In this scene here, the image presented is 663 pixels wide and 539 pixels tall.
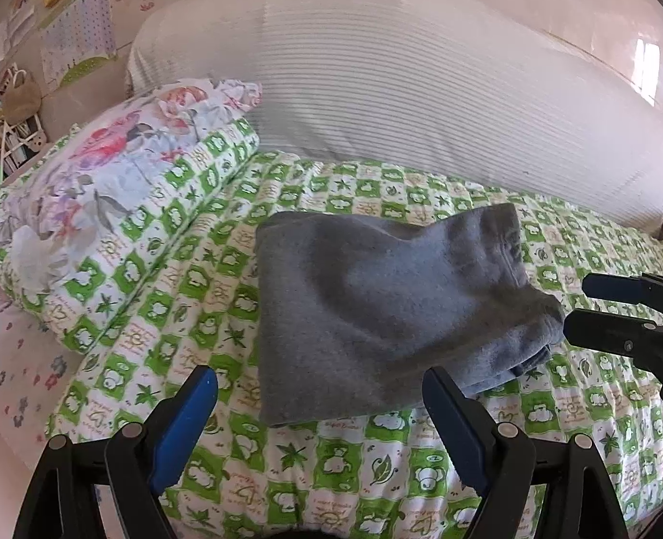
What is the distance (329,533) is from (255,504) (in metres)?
0.059

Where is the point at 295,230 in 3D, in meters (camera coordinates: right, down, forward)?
(-0.033, -0.036, 0.268)

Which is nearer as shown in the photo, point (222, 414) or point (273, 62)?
point (222, 414)

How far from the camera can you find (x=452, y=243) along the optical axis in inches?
10.75

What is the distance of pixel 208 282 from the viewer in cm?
29.5

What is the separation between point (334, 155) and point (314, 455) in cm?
49.7

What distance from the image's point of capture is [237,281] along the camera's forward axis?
0.301m

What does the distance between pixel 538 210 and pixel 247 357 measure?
1.533ft

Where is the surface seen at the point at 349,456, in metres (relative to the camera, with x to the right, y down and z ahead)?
(0.014, 0.136, 0.186)

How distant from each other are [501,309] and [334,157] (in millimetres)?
426

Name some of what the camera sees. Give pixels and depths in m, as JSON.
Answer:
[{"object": "floral pillow", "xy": [107, 194], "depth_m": 0.219}, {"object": "green-and-white checked bedspread", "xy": [323, 472], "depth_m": 0.176}, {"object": "large white striped bolster", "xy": [419, 97], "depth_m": 0.435}]

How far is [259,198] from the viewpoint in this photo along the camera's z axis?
390 mm

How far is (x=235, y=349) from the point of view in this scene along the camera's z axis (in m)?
0.246

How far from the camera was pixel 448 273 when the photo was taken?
0.250 m

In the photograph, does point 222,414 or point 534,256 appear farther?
point 534,256

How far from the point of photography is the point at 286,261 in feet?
0.797

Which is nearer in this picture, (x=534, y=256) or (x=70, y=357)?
(x=70, y=357)

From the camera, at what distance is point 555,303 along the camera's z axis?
0.633 feet
